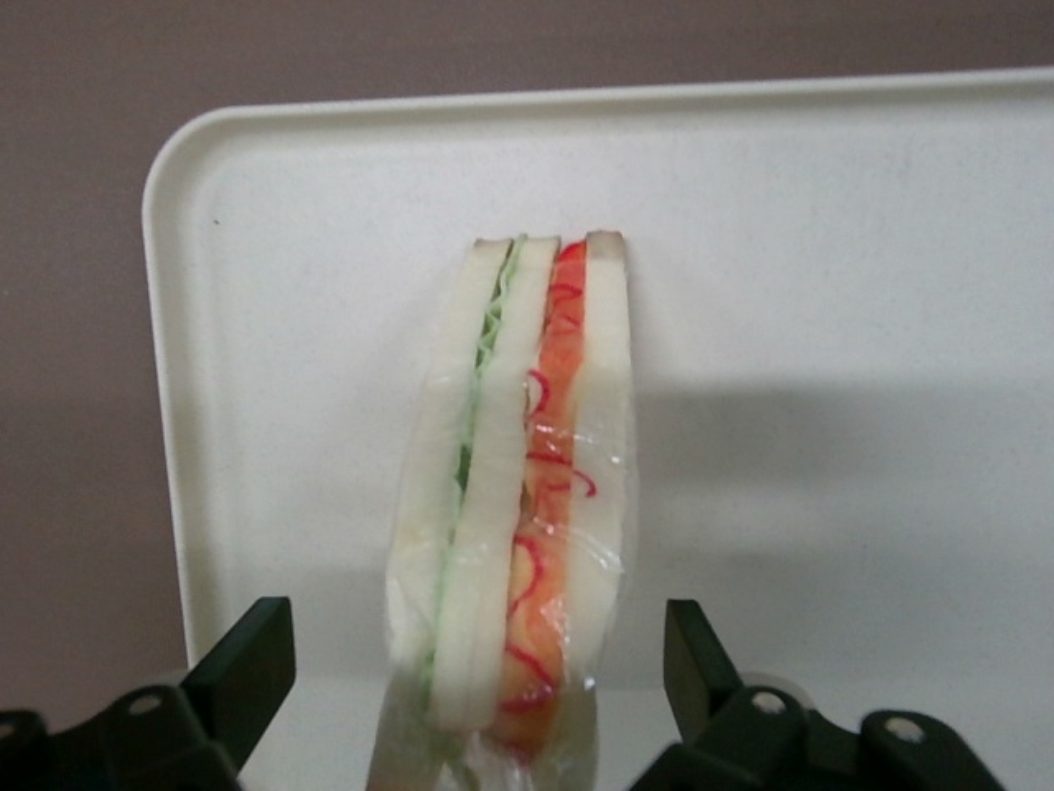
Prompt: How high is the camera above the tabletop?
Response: 20.4 cm

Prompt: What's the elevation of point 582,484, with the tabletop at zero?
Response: 7.3 cm

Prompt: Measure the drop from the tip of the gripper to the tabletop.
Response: 5.3 cm

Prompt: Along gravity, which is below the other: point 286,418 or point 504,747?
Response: point 286,418

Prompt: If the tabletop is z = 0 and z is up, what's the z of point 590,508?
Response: 7.6 cm

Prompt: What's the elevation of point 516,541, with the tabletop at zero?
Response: 8.1 cm

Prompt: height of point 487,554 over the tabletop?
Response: 8.3 cm

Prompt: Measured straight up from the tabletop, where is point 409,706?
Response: 9.1 cm

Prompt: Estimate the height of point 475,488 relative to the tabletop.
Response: 7.5 cm

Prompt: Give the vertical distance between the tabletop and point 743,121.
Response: 0.0 cm

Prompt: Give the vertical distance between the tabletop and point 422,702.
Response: 9.2 cm

